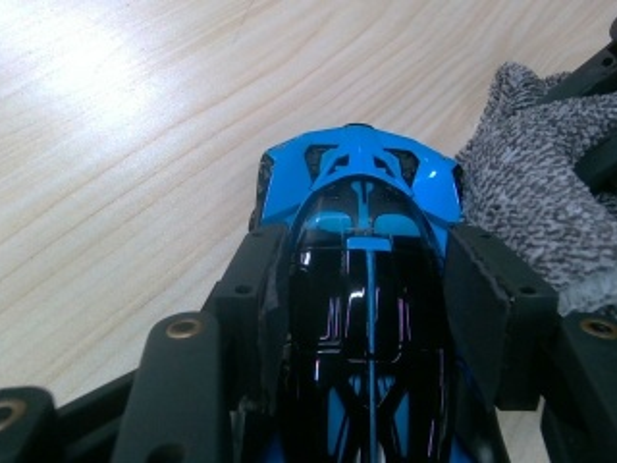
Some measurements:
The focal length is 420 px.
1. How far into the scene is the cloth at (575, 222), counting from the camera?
Looking through the camera, the cloth at (575, 222) is about 9.3cm away.
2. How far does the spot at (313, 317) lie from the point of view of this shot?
The spot at (313, 317) appears at a camera distance of 8.9cm.
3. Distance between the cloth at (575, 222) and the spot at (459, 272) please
As the crow flies, the cloth at (575, 222) to the spot at (459, 272) is 3.3cm.
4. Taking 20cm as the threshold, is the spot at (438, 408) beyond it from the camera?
Nope
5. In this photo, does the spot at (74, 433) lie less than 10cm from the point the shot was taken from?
Yep
